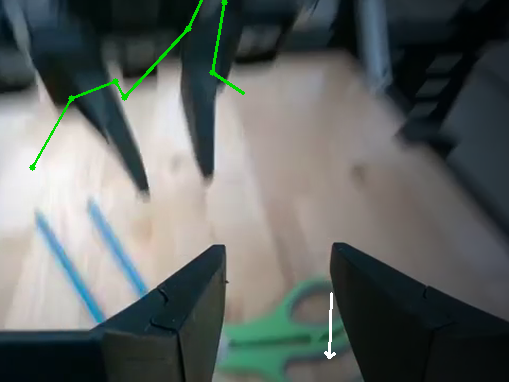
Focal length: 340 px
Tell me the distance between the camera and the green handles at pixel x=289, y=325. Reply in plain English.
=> 214 millimetres or so.
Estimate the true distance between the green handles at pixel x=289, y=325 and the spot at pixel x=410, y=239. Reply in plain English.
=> Looks like 128 millimetres.
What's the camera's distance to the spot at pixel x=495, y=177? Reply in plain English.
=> Around 1528 millimetres.
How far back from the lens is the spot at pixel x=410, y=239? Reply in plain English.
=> It's roughly 276 millimetres from the lens.
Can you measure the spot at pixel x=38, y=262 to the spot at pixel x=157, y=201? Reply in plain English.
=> They're about 100 millimetres apart.
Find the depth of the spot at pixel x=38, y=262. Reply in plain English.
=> Close to 247 millimetres.
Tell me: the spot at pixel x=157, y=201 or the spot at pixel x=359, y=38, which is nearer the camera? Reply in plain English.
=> It's the spot at pixel x=157, y=201.
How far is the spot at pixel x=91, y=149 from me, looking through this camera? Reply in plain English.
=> About 338 millimetres.
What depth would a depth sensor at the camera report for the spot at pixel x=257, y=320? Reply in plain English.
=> Roughly 215 millimetres from the viewpoint.
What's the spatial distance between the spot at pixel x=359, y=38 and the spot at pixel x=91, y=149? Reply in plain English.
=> Just about 377 millimetres.
